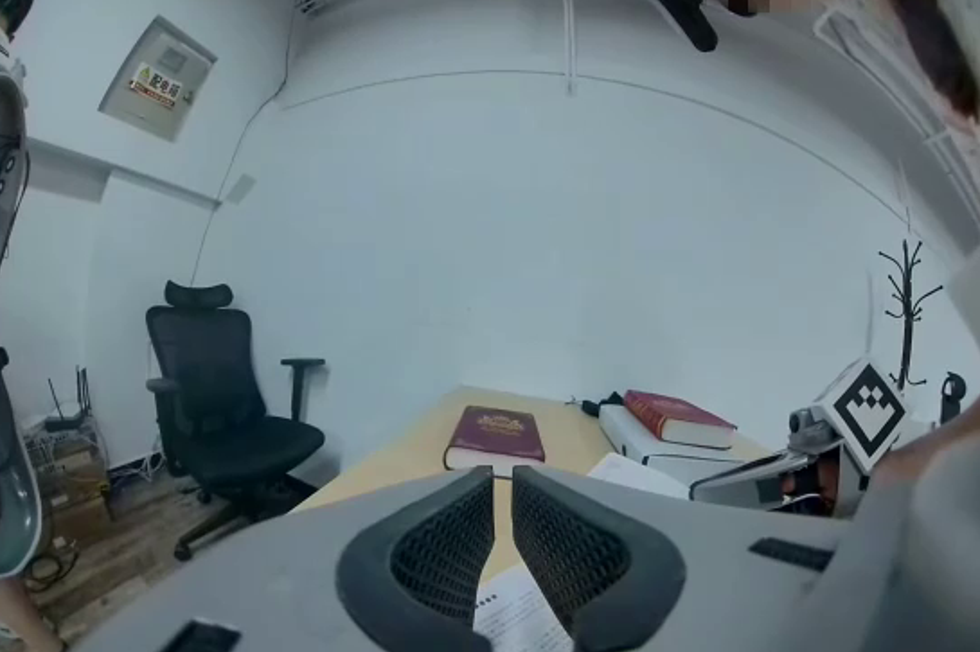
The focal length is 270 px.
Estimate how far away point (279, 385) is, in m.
1.086
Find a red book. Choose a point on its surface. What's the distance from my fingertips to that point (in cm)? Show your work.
Where the fingertips would meet: at (514, 458), depth: about 11.0 cm
Red book: at (504, 439), depth: about 45.6 cm
Forward = object depth - fingertip depth = 45.6 - 11.0 = 34.6 cm
Right of the fingertips: about 0.7 cm
Down from the fingertips: about 13.0 cm
Distance = sqrt(forward^2 + right^2 + down^2) = sqrt(34.6^2 + 0.7^2 + 13.0^2) = 37.0 cm
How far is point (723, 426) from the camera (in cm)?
42.5
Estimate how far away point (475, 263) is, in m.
0.958
